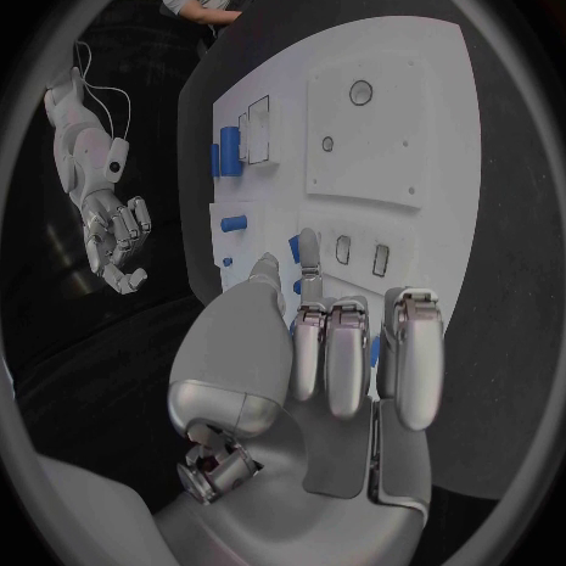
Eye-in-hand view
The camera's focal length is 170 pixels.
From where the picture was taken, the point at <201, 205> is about 37 cm away.
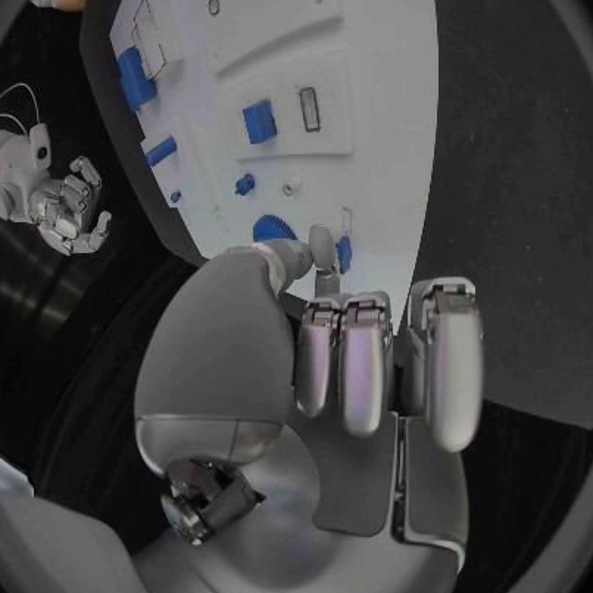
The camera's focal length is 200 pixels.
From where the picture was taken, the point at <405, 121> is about 9 cm away.
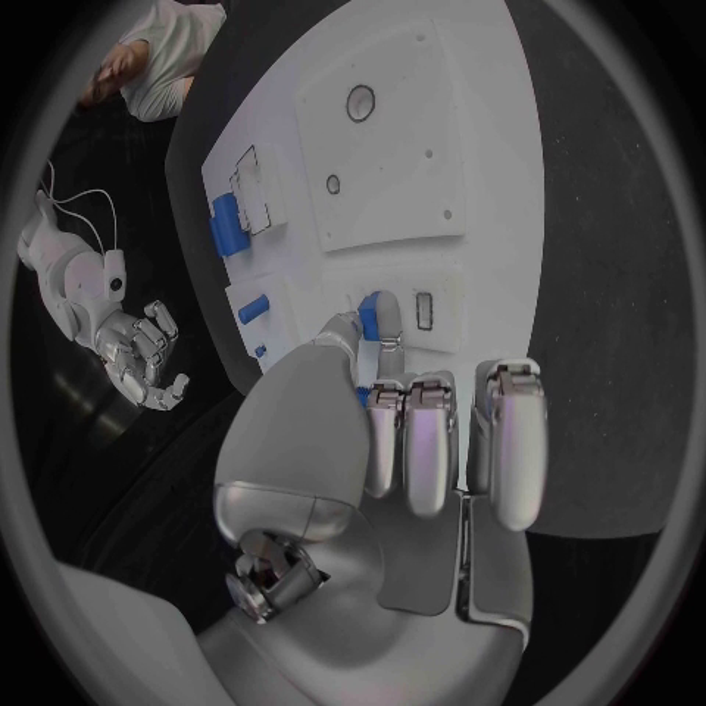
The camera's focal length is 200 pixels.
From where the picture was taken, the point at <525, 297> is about 10 cm away.
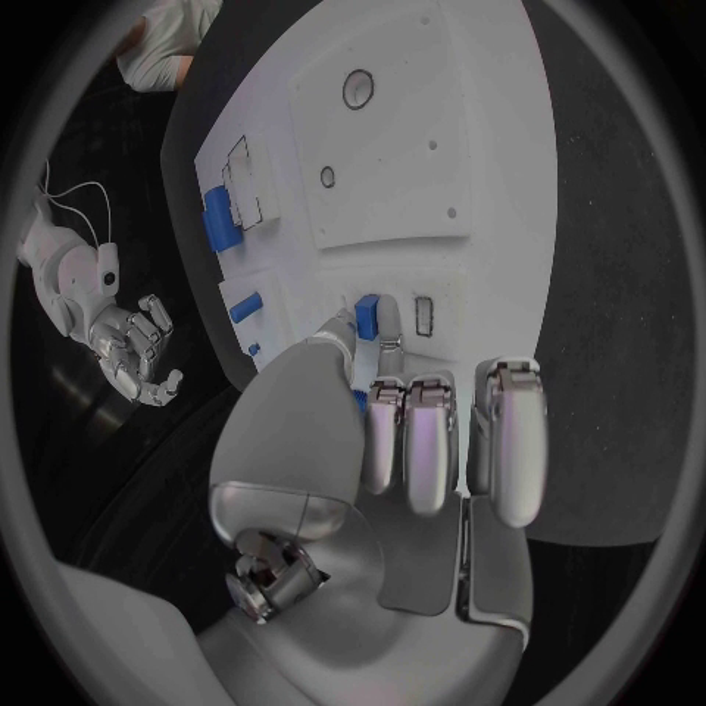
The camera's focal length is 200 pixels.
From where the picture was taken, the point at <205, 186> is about 20 cm away.
